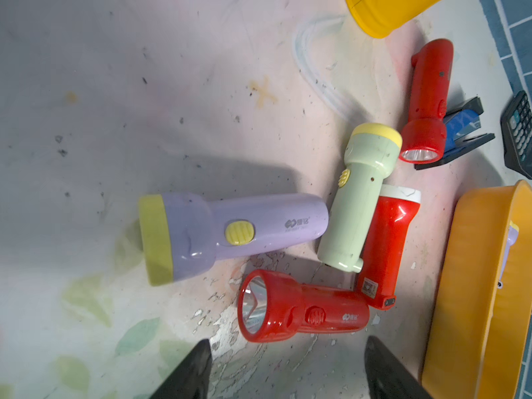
[INFO] lateral move to align with the pale green torch located at (374, 146): Right: 7.2 centimetres.
[INFO] the red flashlight located at (283, 308) z-depth: 14.5 centimetres.
[INFO] side offset the red flashlight located at (283, 308): Left: 0.3 centimetres.
[INFO] tool-frame up/down offset to the pale green torch located at (374, 146): Up: 5.0 centimetres.
